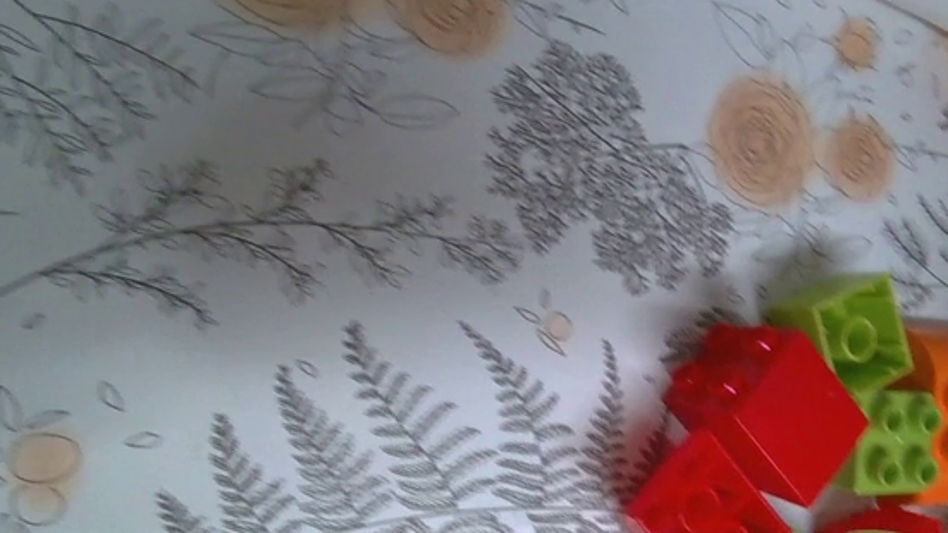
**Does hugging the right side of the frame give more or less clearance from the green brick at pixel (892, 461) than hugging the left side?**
less

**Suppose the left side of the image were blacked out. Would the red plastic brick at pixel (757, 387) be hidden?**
no

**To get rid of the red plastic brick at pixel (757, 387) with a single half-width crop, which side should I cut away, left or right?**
right

